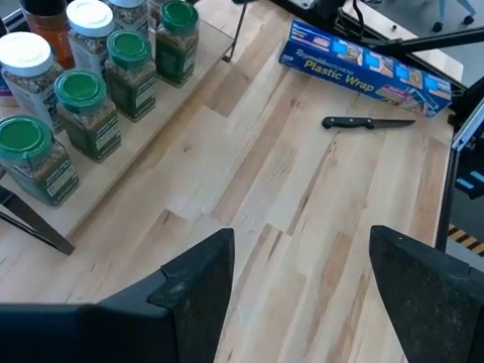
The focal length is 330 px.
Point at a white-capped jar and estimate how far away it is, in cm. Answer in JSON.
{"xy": [30, 71], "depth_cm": 30.4}
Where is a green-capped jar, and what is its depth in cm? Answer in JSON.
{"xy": [32, 156], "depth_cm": 26.9}
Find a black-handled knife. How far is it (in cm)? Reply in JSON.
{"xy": [333, 121], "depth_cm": 58.3}
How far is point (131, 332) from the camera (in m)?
0.045
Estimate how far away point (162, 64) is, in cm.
44.0
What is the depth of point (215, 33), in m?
0.537
